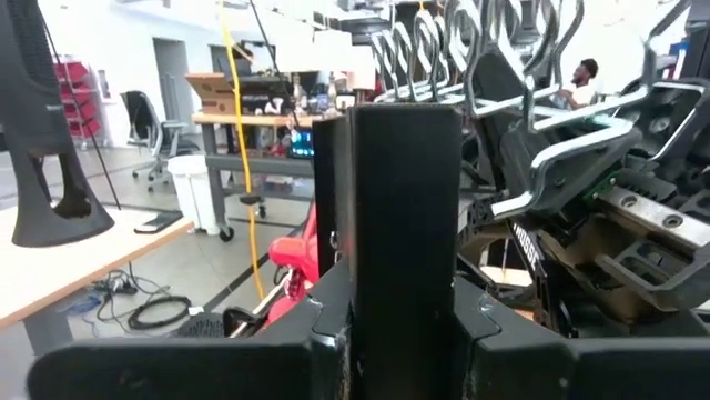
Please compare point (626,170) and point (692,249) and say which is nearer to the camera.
Point (692,249).
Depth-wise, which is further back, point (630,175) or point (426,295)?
Point (630,175).
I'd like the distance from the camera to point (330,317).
Approx. 6.4 cm.
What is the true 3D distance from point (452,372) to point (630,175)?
Approx. 18.2 cm.
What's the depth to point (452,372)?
Approx. 7.1 cm.
